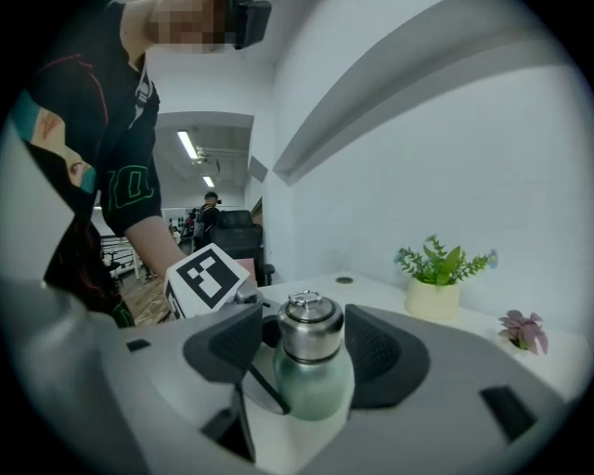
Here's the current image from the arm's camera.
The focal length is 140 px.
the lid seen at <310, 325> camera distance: 9 cm
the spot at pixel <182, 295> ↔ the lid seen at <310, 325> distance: 12 cm
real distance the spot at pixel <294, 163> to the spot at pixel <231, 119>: 89 cm
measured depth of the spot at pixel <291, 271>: 124 cm
